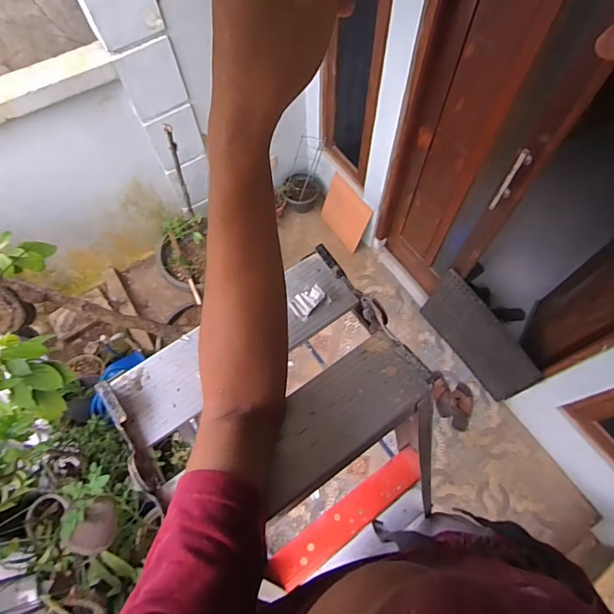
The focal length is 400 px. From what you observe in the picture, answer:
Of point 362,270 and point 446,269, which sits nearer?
point 446,269

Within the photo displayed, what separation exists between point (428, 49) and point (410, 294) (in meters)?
1.492

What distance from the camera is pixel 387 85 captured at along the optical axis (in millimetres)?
1768

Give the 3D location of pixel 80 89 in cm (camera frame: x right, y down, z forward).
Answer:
(-101.6, -97.6, 179.3)

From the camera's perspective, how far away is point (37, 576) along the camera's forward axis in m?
1.439

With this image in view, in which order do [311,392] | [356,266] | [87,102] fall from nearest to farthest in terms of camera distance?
[311,392]
[87,102]
[356,266]

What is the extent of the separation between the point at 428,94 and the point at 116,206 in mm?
1796

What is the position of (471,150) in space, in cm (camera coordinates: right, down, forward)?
(70.8, -67.2, 171.7)

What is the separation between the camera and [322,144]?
2557 millimetres

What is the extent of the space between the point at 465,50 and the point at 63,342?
2636 mm

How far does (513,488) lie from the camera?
2.121 m

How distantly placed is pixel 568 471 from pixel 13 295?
101.62 inches

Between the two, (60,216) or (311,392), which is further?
(60,216)

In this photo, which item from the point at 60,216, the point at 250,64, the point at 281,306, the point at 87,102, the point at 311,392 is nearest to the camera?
the point at 250,64

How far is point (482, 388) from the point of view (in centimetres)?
238.3

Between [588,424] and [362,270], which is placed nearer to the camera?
[588,424]

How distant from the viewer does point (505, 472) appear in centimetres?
214.9

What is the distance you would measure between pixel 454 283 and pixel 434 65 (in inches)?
44.84

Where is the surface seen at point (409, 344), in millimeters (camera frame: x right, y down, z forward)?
(656, 238, 2559)

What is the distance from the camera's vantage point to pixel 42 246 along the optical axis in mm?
1454

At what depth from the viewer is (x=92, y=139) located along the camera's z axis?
80.23 inches

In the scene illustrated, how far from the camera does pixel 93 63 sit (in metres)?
1.706

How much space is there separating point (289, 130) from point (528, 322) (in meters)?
1.977
